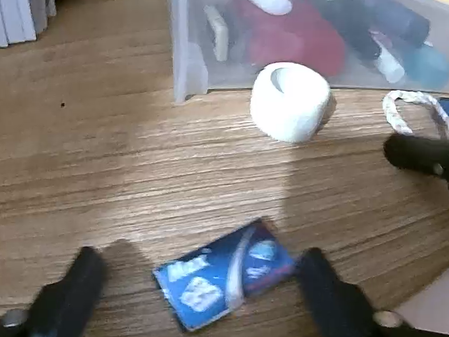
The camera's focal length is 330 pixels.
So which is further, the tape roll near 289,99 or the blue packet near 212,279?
The tape roll is deeper.

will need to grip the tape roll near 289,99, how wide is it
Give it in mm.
Maybe 37 mm.

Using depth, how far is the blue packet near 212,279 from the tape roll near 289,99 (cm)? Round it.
approx 9 cm

